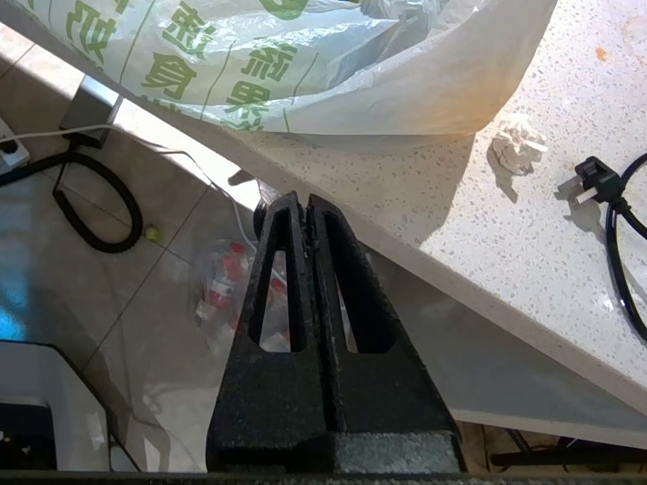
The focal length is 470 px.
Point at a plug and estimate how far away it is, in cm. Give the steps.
Position in the image: (601, 183)
Edge pixels: (599, 159), (600, 202)
Span in the image = √((600 - 599)² + (202 - 159)²) = 43 px
True span ≈ 3.4 cm
Depth = focal length × true span / span in the image = 470 × 3.4 / 43 = 37.2 cm
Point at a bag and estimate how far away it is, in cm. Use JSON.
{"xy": [253, 54], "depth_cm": 25.1}
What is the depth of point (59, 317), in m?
1.048
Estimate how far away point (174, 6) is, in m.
0.238
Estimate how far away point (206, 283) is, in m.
1.139
